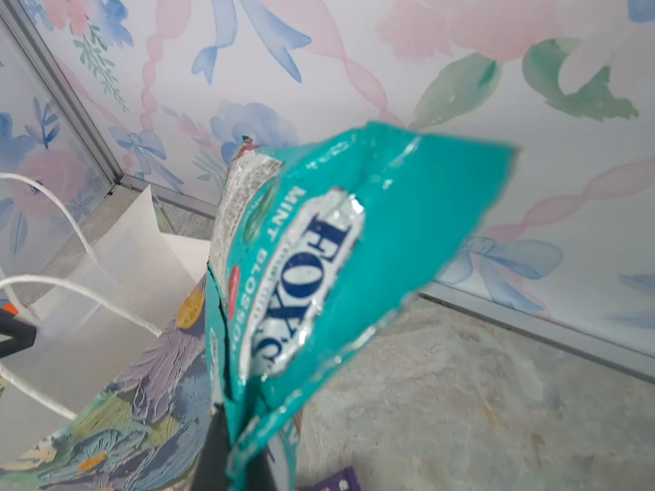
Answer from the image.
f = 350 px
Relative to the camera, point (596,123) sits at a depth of 34.0 centimetres.
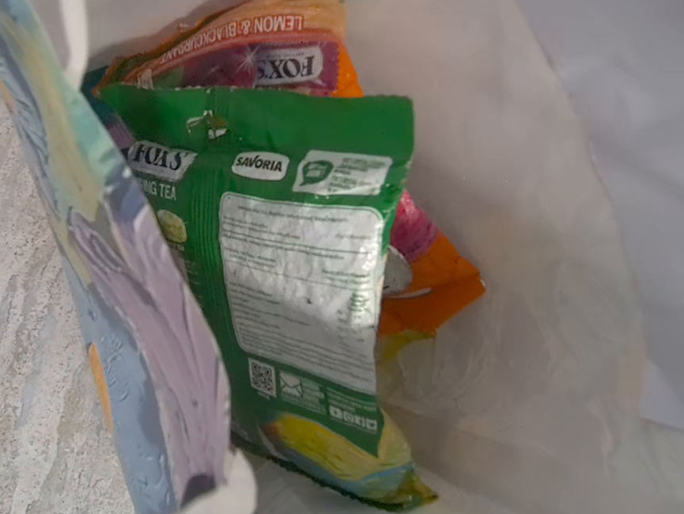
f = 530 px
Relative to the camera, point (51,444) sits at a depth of 29.3 centimetres.
